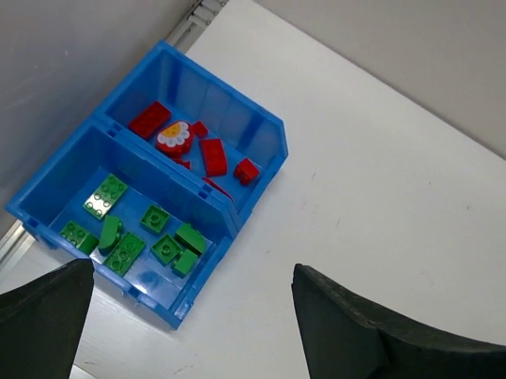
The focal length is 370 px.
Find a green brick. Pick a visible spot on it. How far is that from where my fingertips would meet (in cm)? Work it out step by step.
Where the fingertips would meet: pixel (190, 269), depth ≈ 14.9 cm
Green brick: pixel (113, 188), depth ≈ 52.5 cm
Ahead = object depth - fingertip depth = 52.5 - 14.9 = 37.6 cm
Right of the fingertips ≈ -12.6 cm
Down from the fingertips ≈ -7.4 cm
Distance = √(ahead² + right² + down²) = √(37.6² + (-12.6)² + (-7.4)²) = 40.3 cm
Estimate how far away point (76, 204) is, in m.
0.520
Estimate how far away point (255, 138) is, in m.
0.544
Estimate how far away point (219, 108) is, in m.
0.535
